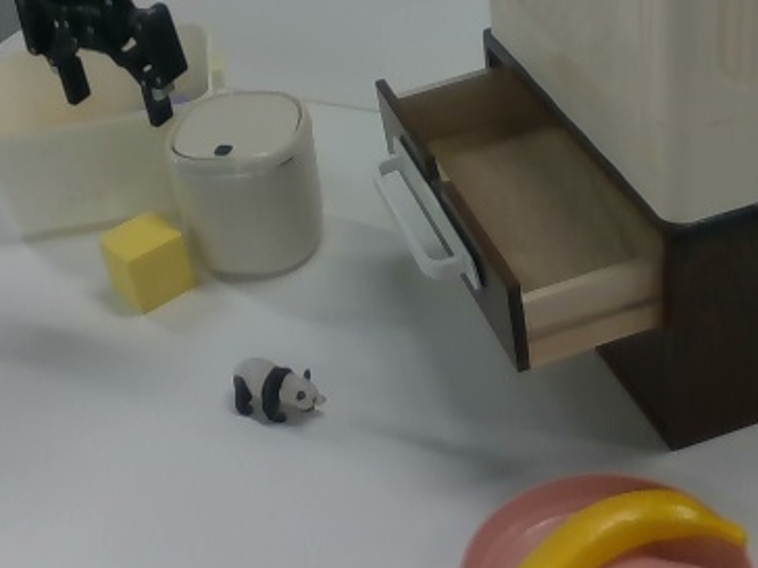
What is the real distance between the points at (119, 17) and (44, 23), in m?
0.10
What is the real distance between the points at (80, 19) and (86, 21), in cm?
0.7
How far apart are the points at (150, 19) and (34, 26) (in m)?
0.13
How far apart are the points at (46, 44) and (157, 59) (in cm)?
13.3
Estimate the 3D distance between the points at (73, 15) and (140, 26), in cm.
7.2
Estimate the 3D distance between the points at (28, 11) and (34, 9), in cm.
0.5
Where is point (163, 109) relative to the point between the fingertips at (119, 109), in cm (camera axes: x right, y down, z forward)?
4.3, 0.2, -4.1
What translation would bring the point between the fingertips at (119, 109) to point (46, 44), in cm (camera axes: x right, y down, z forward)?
-5.9, -5.3, -0.3
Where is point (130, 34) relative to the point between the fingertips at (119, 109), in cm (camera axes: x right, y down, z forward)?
1.9, -5.5, -5.4
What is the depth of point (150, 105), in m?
1.00
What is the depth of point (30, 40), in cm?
103.5
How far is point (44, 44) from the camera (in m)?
1.04
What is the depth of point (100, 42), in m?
0.98
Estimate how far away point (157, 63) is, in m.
0.96
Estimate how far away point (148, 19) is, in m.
0.95
